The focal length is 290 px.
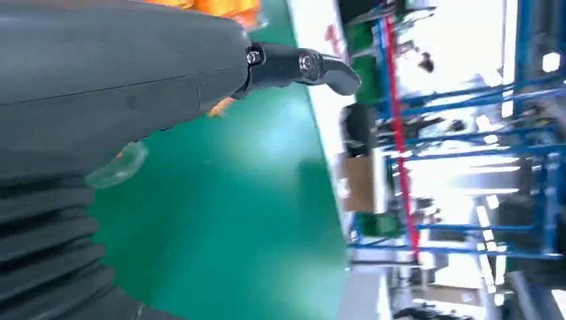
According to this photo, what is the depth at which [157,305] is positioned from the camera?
1.124 ft
